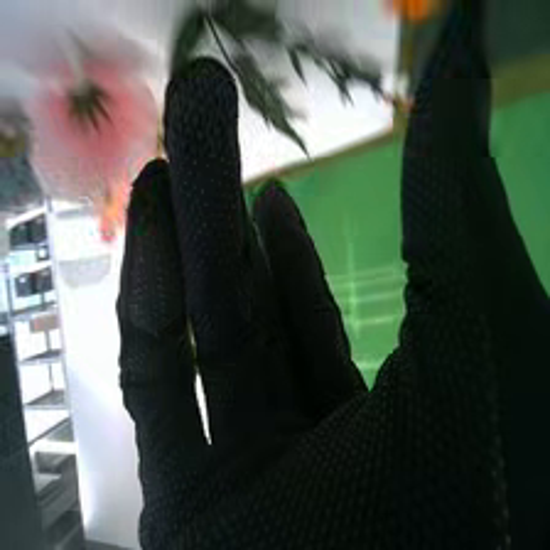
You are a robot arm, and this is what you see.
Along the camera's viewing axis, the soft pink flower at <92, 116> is 12 cm out.
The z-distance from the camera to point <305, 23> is 13 cm.
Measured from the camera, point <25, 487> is 64 cm away.
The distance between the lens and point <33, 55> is 11 cm.
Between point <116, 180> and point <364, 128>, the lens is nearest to point <116, 180>.
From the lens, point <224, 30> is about 12 cm away.
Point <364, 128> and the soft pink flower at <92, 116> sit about 25 cm from each other.
